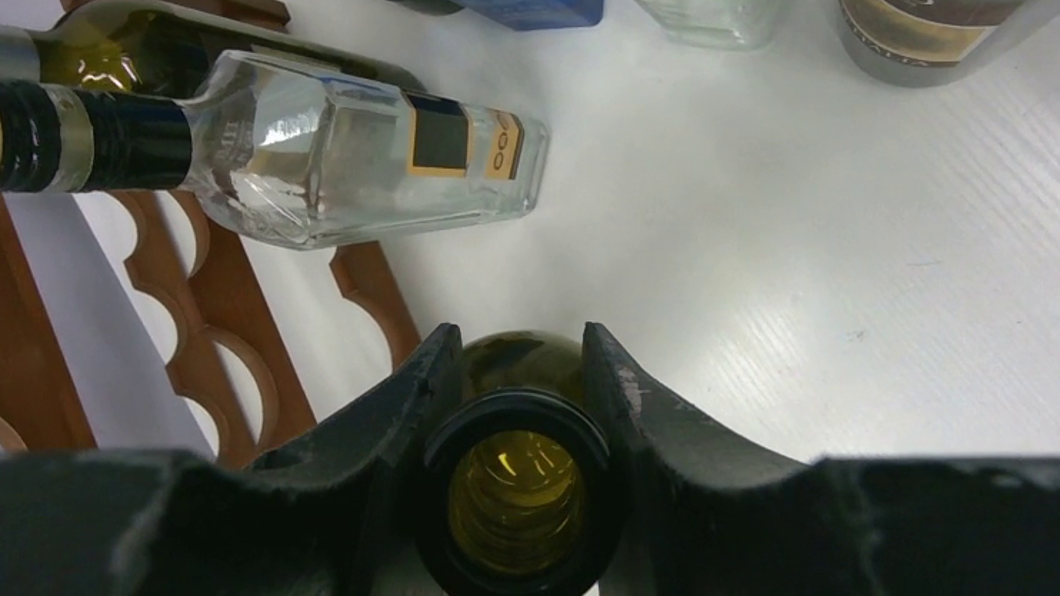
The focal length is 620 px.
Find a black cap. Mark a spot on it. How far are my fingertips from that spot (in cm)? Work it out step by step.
Where the fingertips would meet: at (521, 331), depth ≈ 14.9 cm
Black cap: at (22, 135), depth ≈ 14.7 cm
Forward = object depth - fingertip depth = 14.7 - 14.9 = -0.2 cm
Right of the fingertips ≈ -12.0 cm
Down from the fingertips ≈ -4.7 cm
Total distance = √(forward² + right² + down²) = √((-0.2)² + (-12.0)² + (-4.7)²) = 12.9 cm
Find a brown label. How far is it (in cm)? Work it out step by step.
Location: (509, 130)
Edge pixels: (502, 179), (509, 113)
Apparent size = √((509 - 502)² + (179 - 113)²) = 66 px
Real size ≈ 3.6 cm
Distance = focal length · real size / apparent size = 620 · 3.6 / 66 = 33.8 cm
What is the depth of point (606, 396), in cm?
9.5
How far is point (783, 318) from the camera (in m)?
0.333
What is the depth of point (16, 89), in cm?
15.1
